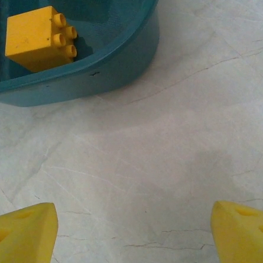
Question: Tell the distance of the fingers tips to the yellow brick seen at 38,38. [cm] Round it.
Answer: 13 cm

